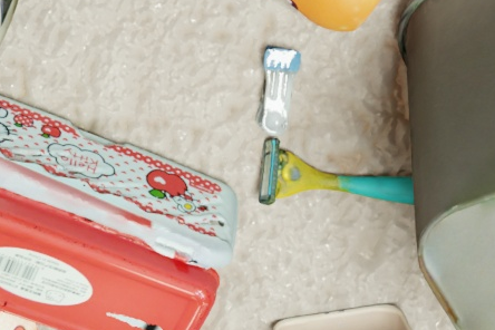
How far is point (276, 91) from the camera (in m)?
0.64
